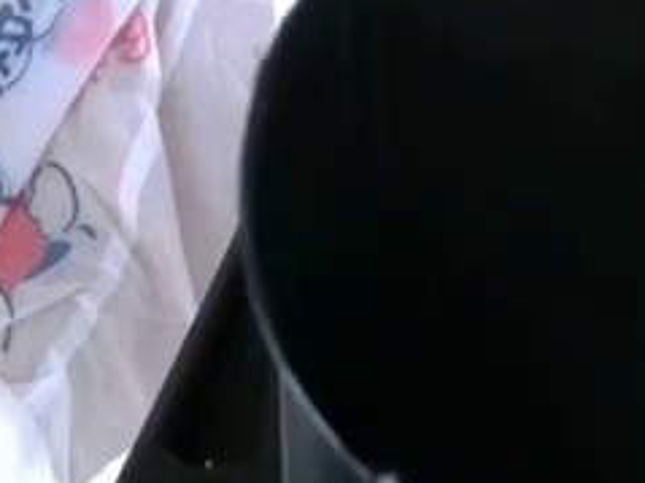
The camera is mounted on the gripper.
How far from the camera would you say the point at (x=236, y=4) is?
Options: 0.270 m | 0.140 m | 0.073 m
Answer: 0.270 m
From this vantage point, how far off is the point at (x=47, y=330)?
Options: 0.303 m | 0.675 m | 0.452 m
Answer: 0.303 m
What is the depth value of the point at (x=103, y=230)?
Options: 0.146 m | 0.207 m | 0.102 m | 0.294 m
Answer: 0.294 m
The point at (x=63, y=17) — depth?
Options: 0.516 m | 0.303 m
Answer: 0.303 m
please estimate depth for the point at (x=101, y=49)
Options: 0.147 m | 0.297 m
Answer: 0.297 m
